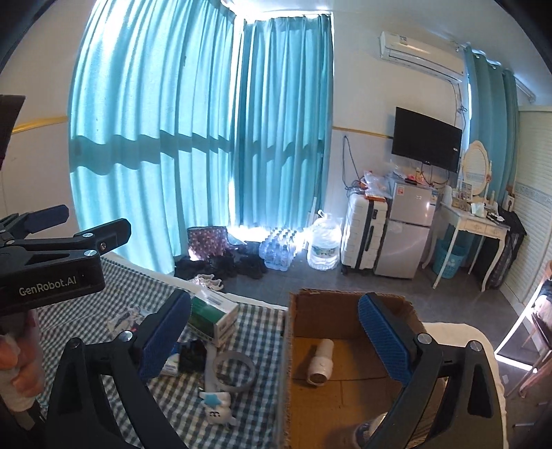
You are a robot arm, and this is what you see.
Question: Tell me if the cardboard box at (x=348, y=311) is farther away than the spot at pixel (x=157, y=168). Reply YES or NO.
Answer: NO.

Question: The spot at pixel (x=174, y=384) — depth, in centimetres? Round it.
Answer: 30

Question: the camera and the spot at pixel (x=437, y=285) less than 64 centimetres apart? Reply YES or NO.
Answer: NO.

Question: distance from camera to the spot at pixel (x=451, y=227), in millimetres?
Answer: 1590

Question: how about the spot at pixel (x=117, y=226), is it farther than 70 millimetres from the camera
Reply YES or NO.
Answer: YES.

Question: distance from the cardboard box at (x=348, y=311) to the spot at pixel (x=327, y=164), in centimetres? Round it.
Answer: 169

